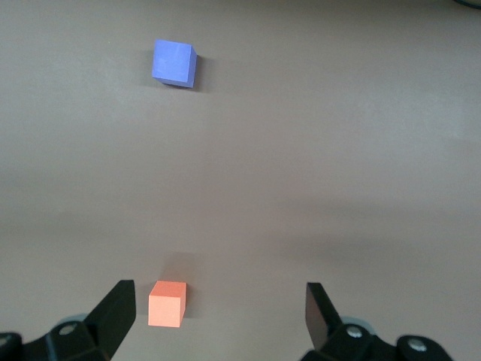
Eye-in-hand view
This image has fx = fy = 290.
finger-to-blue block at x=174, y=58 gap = 41.6 centimeters.
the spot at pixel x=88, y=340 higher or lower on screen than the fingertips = Lower.
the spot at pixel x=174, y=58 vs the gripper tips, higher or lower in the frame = Higher.
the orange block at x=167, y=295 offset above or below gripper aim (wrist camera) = Down: 20.1 centimeters.
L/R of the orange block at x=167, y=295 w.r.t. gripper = Left.
